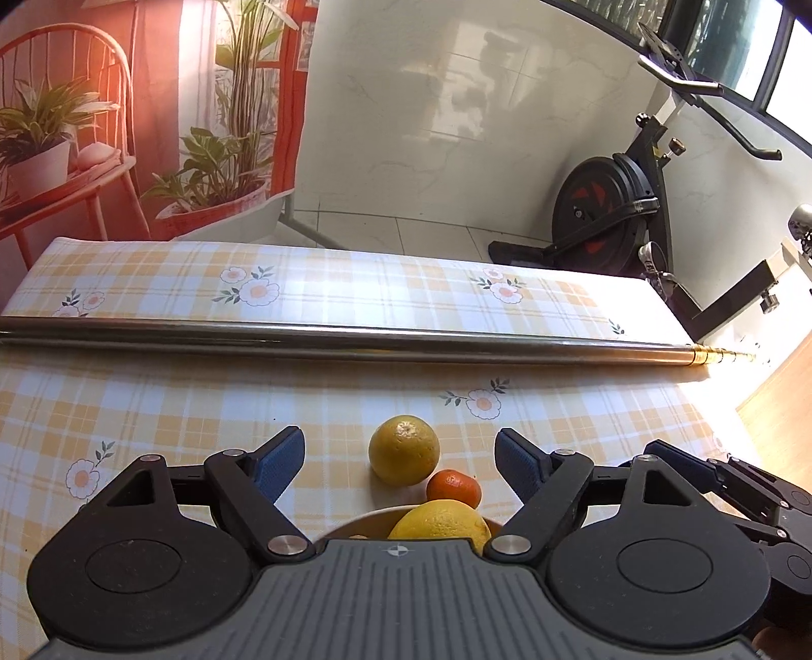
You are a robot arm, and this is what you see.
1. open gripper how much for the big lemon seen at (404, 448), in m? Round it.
Approximately 0.05 metres
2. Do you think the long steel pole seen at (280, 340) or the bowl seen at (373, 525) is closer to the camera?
The bowl
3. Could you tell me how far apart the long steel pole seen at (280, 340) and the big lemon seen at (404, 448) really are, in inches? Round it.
Approximately 5 inches
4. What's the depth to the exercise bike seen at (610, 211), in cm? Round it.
Approximately 104 centimetres
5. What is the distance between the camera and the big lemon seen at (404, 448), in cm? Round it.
Approximately 22 centimetres
